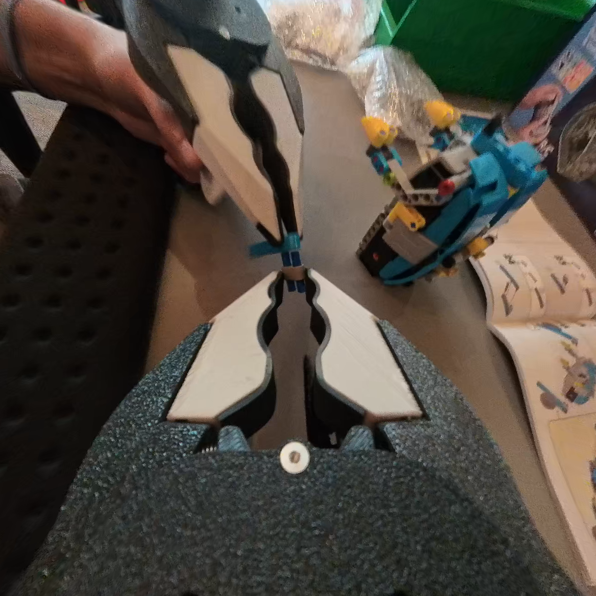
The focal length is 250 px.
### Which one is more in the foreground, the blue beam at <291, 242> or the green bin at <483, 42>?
blue beam

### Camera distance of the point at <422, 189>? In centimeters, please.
15.9

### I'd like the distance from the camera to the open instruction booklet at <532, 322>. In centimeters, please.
24.3

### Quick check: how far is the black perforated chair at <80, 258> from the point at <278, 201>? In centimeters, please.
14.8

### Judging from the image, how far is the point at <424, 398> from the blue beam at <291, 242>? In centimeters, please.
9.5

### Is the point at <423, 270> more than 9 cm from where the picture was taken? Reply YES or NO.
YES

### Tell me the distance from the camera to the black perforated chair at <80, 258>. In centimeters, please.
17.3

